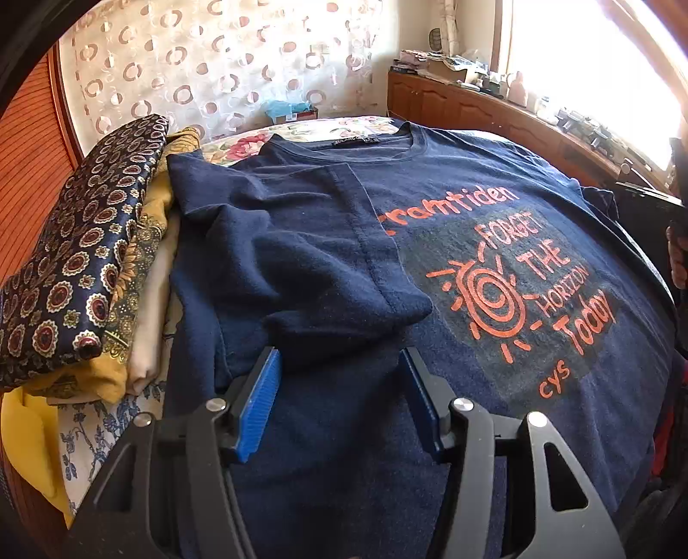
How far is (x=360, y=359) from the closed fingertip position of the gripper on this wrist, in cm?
1.4

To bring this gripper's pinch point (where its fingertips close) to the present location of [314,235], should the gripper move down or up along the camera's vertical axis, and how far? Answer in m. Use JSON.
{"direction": "up", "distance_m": 0.067}

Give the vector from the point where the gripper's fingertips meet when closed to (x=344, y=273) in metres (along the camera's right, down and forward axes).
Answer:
(0.002, -0.041, 0.005)

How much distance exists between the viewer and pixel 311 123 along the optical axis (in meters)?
1.129

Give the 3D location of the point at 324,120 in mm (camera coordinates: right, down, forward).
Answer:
(-87, -848, 1166)

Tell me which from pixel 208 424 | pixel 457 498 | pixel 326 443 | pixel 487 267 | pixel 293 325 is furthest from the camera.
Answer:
pixel 487 267

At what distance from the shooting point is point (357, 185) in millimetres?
206

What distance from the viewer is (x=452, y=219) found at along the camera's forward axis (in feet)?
0.621

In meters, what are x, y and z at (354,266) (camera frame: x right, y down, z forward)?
(0.007, -0.011, 0.148)

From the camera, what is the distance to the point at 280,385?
11.1cm

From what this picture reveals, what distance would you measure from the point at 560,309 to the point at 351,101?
2093 millimetres

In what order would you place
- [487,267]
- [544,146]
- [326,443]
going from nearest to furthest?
[326,443]
[487,267]
[544,146]

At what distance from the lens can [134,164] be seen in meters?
0.134

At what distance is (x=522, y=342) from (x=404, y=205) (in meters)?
0.132

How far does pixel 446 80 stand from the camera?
1.204m

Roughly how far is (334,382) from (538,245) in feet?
0.655

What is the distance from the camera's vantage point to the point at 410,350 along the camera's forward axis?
4.22 inches

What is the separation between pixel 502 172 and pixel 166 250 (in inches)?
13.70

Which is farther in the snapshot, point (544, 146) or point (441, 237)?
point (544, 146)

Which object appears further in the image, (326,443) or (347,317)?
(347,317)

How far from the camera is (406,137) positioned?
1.001ft

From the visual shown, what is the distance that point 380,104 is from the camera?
177.2cm

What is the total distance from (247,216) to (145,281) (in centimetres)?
7.7

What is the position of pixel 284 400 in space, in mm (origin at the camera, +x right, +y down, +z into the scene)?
(-25, 50, 106)

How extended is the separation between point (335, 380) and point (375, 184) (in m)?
0.169

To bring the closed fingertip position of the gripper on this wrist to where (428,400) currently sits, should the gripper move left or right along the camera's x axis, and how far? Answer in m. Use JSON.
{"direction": "right", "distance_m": 0.029}
